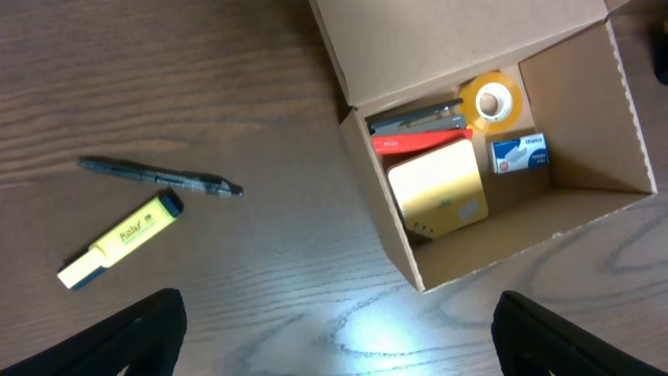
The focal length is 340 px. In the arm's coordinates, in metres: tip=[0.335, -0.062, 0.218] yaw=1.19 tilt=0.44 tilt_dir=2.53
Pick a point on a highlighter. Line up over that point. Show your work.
Highlighter: at (157, 214)
Where the gripper would land: (309, 216)
Error right in the image: about -0.133 m
Error up in the image: about 0.003 m
Image right, in the arm's axes = (cos(yaw), sin(yaw)) = (cos(1.19), sin(1.19)) = (0.372, 0.928)
Image up, in the arm's axes = (-sin(yaw), cos(yaw)) = (-0.928, 0.372)
Move = error right * image right + error up * image up = -0.133 * (0.372, 0.928) + 0.003 * (-0.928, 0.372) = (-0.052, -0.122) m
Goal = tip + move = (0.335, -0.062) + (-0.052, -0.122) = (0.283, -0.184) m
Length of the move = sqrt((-0.052)^2 + (-0.122)^2) = 0.133 m
Lined up to begin with (within 0.02 m)? 0.133 >= 0.02, so no
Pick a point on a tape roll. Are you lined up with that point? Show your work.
Tape roll: at (493, 93)
Where the gripper would land: (309, 216)
Error right in the image: about 0.169 m
Error up in the image: about 0.116 m
Image right, in the arm's axes = (cos(yaw), sin(yaw)) = (cos(1.19), sin(1.19)) = (0.372, 0.928)
Image up, in the arm's axes = (-sin(yaw), cos(yaw)) = (-0.928, 0.372)
Move = error right * image right + error up * image up = 0.169 * (0.372, 0.928) + 0.116 * (-0.928, 0.372) = (-0.045, 0.200) m
Goal = tip + move = (0.335, -0.062) + (-0.045, 0.200) = (0.290, 0.138) m
Length of the move = sqrt((-0.045)^2 + 0.200^2) = 0.205 m
Lined up (within 0.02 m)? 0.205 >= 0.02, so no
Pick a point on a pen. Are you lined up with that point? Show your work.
Pen: at (210, 183)
Where the gripper would land: (309, 216)
Error right in the image: about -0.089 m
Error up in the image: about 0.031 m
Image right, in the arm's axes = (cos(yaw), sin(yaw)) = (cos(1.19), sin(1.19)) = (0.372, 0.928)
Image up, in the arm's axes = (-sin(yaw), cos(yaw)) = (-0.928, 0.372)
Move = error right * image right + error up * image up = -0.089 * (0.372, 0.928) + 0.031 * (-0.928, 0.372) = (-0.062, -0.071) m
Goal = tip + move = (0.335, -0.062) + (-0.062, -0.071) = (0.273, -0.133) m
Length of the move = sqrt((-0.062)^2 + (-0.071)^2) = 0.094 m
Lined up (within 0.02 m)? 0.094 >= 0.02, so no
